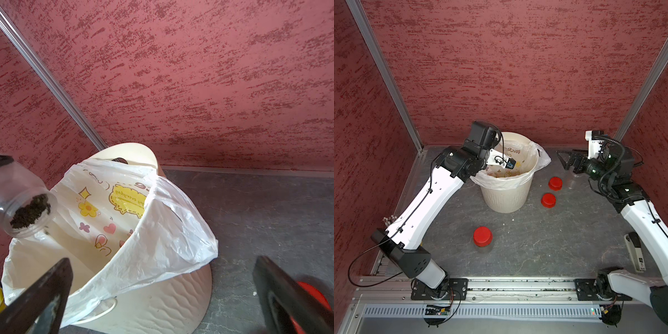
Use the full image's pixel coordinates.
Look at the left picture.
- Estimate the straight-line distance from the gripper tips to the white printed bag located at (x=157, y=220). (Unit: centimetres) Answer in JSON.
- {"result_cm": 11.2}
